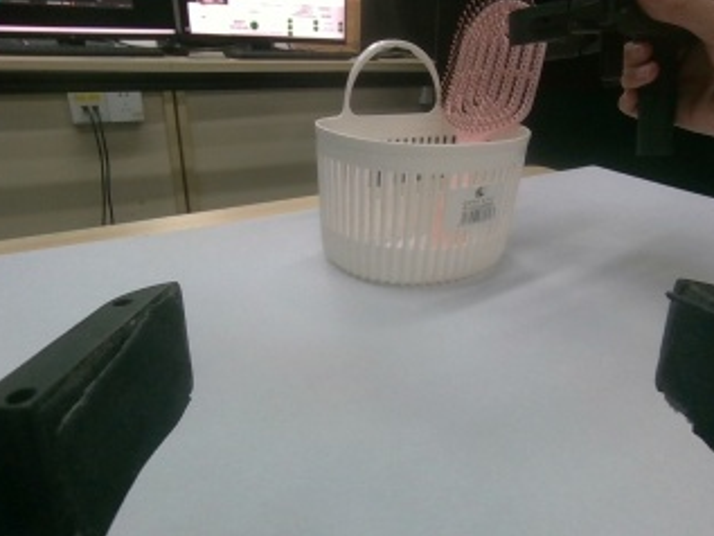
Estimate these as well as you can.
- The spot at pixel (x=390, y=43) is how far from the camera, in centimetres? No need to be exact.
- Its depth is about 36 cm.
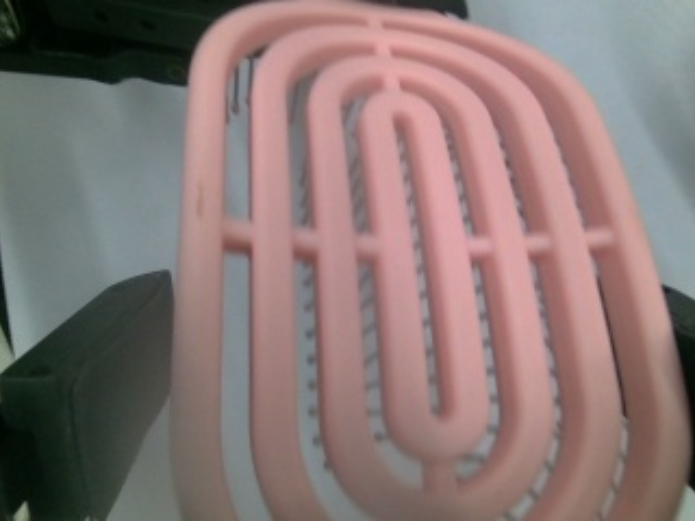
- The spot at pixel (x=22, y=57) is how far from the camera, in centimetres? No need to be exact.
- Its depth is about 11 cm.
